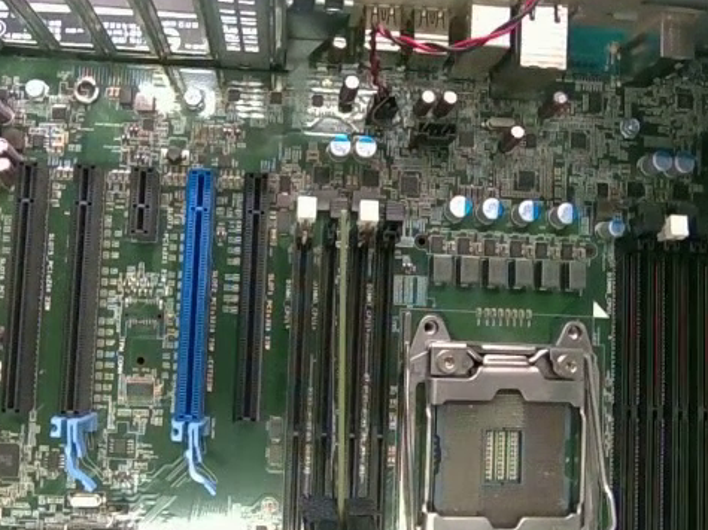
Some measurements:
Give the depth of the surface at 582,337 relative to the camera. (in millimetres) roughly 229 mm
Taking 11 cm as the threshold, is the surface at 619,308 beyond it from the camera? yes
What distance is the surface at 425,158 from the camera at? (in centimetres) roughly 23.0 cm
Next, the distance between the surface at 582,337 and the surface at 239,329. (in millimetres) roughly 130 mm
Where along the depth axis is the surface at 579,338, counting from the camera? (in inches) roughly 9.0 in
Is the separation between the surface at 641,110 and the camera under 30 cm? yes
